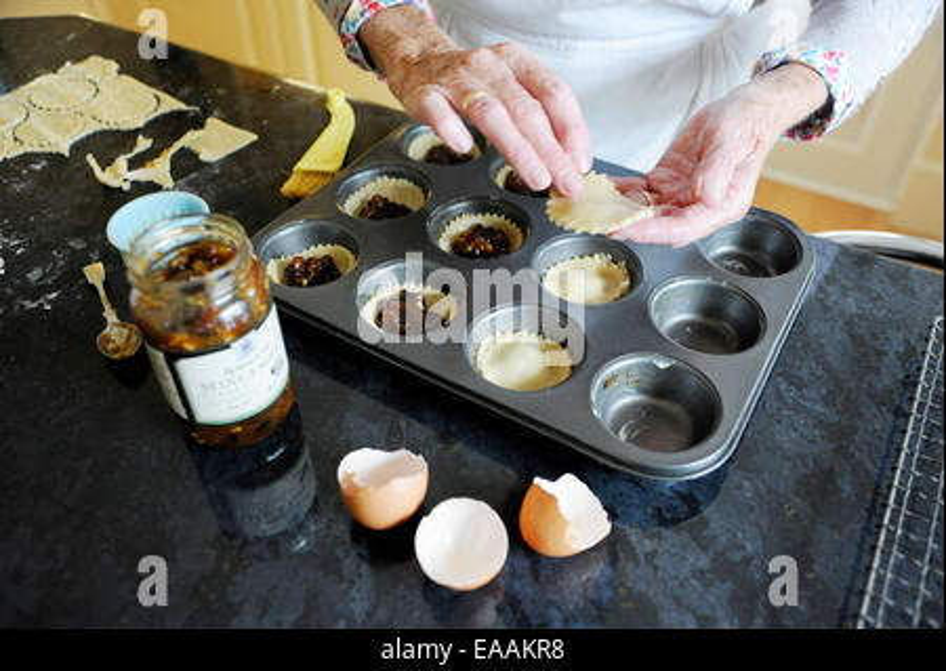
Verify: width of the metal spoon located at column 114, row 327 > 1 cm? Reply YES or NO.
YES
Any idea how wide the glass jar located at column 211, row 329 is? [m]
0.068 m
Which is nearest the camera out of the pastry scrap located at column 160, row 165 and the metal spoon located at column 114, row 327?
the metal spoon
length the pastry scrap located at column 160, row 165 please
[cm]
14.0 cm
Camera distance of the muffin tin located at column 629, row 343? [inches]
21.7 in
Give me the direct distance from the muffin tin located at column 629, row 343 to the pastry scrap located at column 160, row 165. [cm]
42.1 cm
